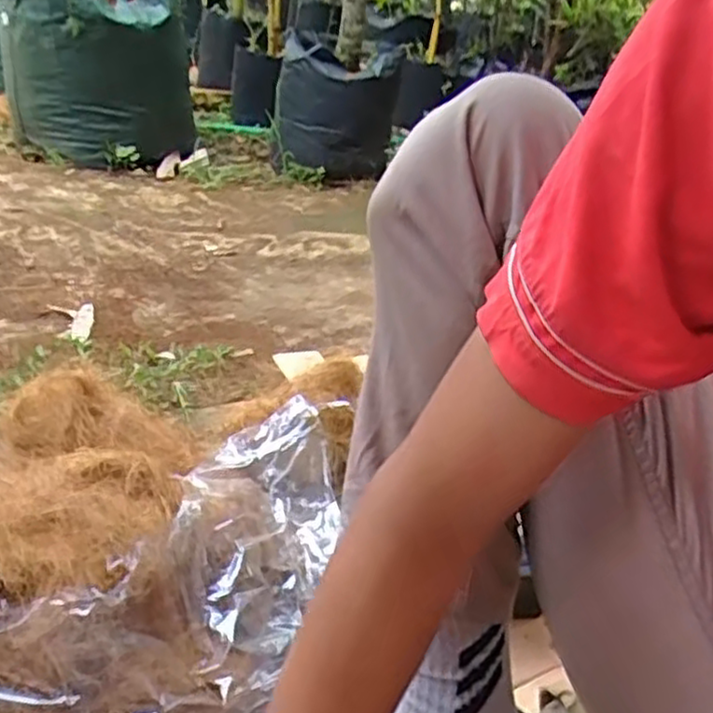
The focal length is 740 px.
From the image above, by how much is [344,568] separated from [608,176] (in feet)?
0.75

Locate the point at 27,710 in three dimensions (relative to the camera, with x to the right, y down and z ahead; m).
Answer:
(-0.230, 0.248, 0.517)

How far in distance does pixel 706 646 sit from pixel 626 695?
0.218 feet

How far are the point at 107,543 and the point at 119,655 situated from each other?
8.5 centimetres

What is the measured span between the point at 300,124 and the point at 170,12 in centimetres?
45.0

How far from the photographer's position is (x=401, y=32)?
94.78 inches

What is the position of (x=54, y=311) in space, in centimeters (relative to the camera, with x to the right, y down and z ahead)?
(-47.2, -7.1, 115.3)

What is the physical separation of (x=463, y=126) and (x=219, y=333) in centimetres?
77.1

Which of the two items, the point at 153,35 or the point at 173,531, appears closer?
the point at 173,531

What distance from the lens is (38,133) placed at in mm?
1780

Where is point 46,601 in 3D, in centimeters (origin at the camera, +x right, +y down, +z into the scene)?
(-22.9, 18.1, 54.5)

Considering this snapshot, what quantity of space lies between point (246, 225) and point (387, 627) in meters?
1.25

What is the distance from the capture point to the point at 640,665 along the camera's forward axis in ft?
1.42

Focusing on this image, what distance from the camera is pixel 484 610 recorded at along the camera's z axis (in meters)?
0.51

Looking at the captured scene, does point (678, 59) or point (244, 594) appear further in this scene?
point (244, 594)

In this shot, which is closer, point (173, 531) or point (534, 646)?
point (173, 531)

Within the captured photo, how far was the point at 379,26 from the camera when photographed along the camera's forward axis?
267.2 cm

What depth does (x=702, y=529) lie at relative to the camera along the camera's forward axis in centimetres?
41.7

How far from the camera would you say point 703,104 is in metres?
0.26

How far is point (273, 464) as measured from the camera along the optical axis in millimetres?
750

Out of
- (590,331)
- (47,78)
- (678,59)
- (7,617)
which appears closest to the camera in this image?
(678,59)

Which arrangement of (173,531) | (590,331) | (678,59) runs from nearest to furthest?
(678,59) < (590,331) < (173,531)

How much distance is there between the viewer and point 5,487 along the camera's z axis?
2.139 ft
